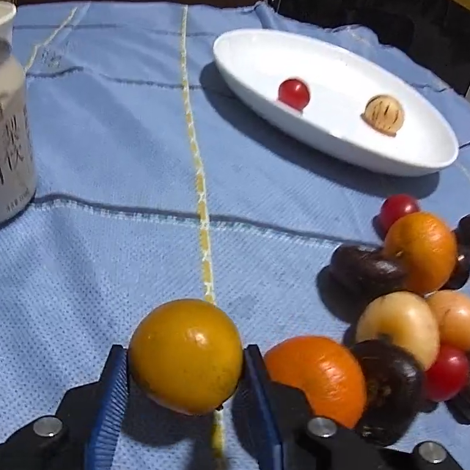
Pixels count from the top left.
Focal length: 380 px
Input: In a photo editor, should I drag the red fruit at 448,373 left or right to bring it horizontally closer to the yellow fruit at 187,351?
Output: left
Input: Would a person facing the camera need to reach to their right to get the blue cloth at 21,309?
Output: yes
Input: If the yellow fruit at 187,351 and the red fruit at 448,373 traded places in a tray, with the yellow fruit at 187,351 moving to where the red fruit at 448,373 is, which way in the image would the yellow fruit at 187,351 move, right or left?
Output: right
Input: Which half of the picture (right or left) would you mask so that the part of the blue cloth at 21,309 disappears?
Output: left
